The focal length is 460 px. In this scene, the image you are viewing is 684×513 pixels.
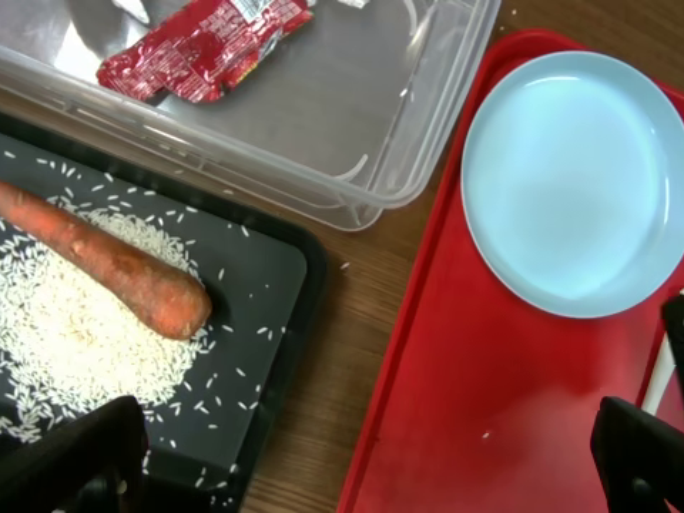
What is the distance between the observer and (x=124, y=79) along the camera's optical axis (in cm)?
28.0

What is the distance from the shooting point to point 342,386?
30.9 cm

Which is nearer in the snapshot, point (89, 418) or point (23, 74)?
point (89, 418)

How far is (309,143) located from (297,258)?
0.246 feet

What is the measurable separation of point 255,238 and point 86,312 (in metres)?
0.109

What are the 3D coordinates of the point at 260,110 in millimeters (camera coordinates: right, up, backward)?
(-52, 93, -298)

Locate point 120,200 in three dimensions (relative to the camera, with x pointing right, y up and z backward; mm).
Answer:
(-134, 34, -290)

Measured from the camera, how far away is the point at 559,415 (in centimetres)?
32.4

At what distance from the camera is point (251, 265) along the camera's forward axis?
0.982 ft

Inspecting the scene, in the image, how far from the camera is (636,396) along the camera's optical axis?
33.2 cm

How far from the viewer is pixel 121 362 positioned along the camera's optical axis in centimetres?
28.8

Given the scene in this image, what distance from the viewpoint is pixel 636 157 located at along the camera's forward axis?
0.325 metres

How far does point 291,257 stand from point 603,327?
9.20 inches

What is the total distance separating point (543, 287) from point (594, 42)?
0.622ft

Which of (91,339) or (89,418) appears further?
(91,339)

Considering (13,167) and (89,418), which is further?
(13,167)

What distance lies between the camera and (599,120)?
1.057ft
